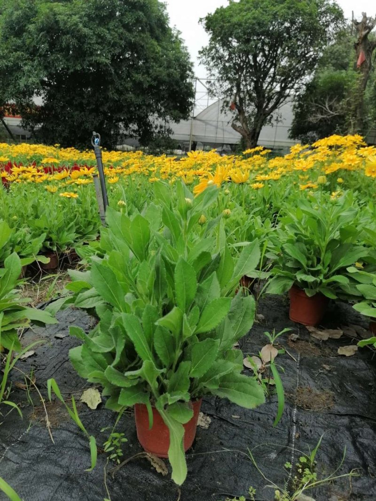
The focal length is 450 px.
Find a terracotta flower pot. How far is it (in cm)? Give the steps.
Pixel: (161, 431)
Endpoints: (137, 432), (196, 427)
Span in pixels = sqrt((196 - 137)^2 + (432 - 427)^2) = 59 px
Actual span ≈ 12.9 cm
Distance = focal length * actual span / span in pixels = 450 * 12.9 / 59 = 98.4 cm
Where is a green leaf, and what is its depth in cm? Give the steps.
Pixel: (176, 447)
Endpoints: (162, 407), (181, 484)
Span in pixels = sqrt((181 - 162)^2 + (484 - 407)^2) = 79 px
Actual span ≈ 14.8 cm
Distance = focal length * actual span / span in pixels = 450 * 14.8 / 79 = 84.3 cm
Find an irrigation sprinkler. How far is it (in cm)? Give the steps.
Pixel: (101, 178)
Endpoints: (94, 132), (103, 224)
Span in pixels = sqrt((103 - 94)^2 + (224 - 132)^2) = 92 px
Actual span ≈ 36.3 cm
Distance = focal length * actual span / span in pixels = 450 * 36.3 / 92 = 177.6 cm
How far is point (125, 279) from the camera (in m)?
0.975
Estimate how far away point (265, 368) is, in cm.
129.6
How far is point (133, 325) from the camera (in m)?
0.818
